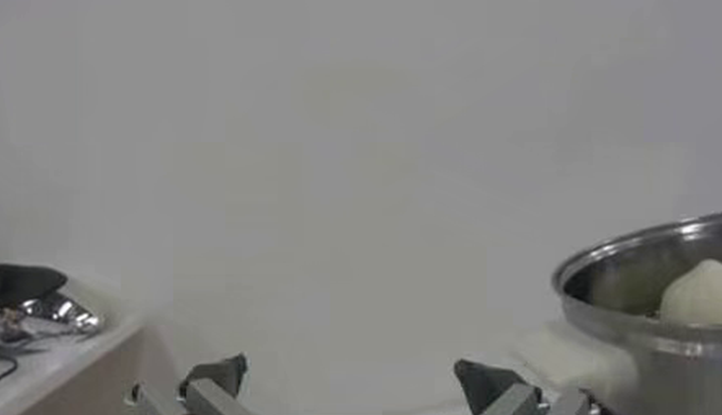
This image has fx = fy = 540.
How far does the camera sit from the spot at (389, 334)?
roughly 679 mm
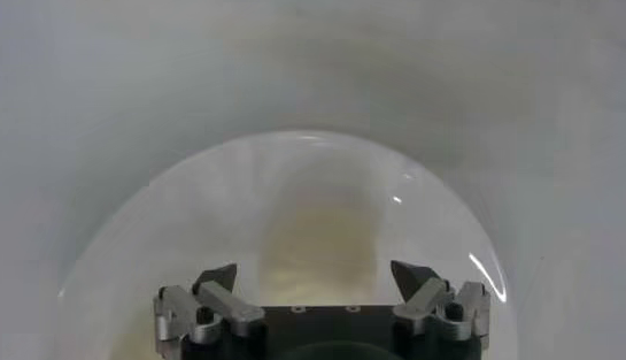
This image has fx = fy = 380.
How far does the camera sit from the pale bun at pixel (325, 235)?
roughly 260 mm
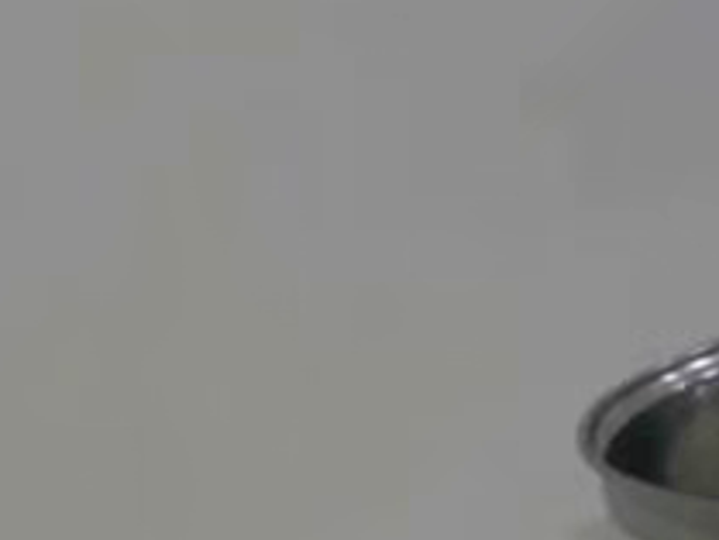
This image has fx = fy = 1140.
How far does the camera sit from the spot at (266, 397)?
roughly 666 mm
